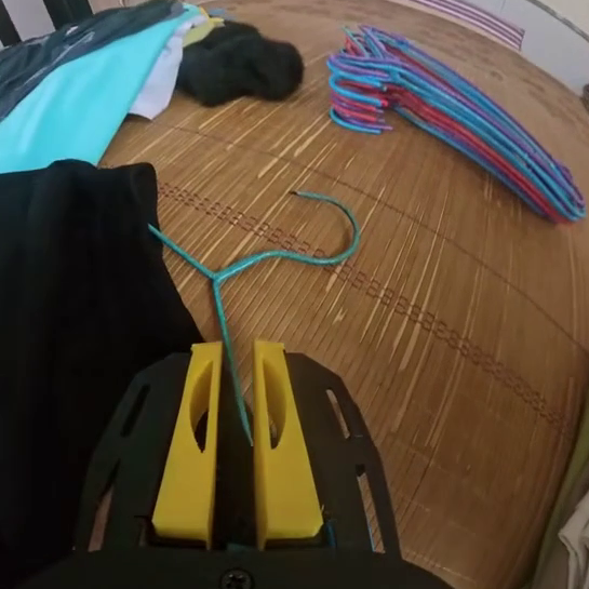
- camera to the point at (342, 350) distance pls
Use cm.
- 23.2 centimetres.
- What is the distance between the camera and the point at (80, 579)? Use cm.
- 2.8 centimetres.
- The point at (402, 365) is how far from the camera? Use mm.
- 233 millimetres.
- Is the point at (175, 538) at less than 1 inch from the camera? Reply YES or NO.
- NO.
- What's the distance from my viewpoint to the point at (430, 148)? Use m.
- 0.397 metres.
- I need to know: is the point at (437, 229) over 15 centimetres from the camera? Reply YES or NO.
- YES.
